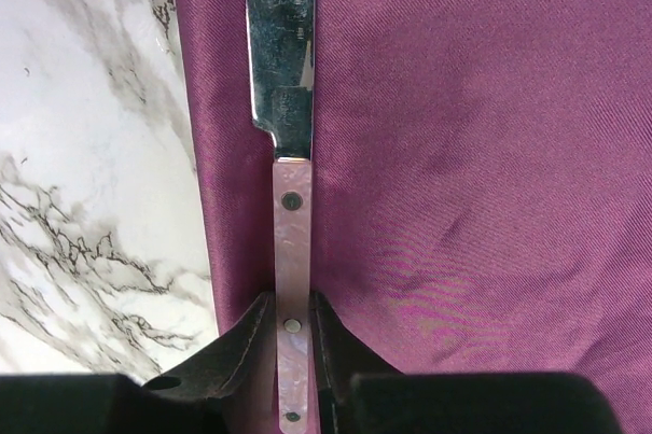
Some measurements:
Query: Forward distance along the gripper's axis, fingertips to the cloth near (483, 113) in inches?
Result: 0.7
Query: How far back from the lens is the knife near (279, 11) in inches?
Result: 4.2
Query: Is the cloth near (483, 113) leftward or rightward of the gripper?
Result: right
